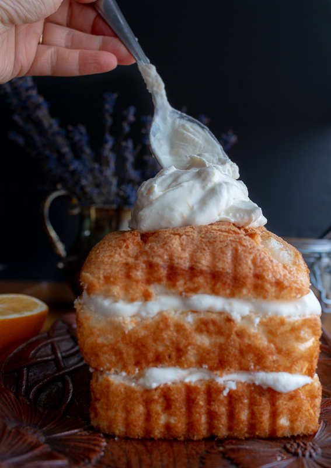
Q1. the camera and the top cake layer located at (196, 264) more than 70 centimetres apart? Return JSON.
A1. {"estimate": false}

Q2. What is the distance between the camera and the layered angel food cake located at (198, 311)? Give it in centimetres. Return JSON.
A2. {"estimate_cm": 29.6}

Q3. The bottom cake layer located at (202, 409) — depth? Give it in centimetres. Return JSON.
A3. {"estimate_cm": 30.2}

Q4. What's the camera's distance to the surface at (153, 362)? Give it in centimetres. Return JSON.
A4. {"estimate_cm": 29.7}

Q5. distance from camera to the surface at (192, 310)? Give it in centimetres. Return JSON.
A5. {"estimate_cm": 29.7}

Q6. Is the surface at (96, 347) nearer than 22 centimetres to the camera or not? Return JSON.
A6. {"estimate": false}

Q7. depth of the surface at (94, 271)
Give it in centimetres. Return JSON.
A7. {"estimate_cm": 29.8}

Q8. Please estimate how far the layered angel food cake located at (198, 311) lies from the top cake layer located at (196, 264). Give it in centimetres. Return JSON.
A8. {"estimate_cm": 2.4}

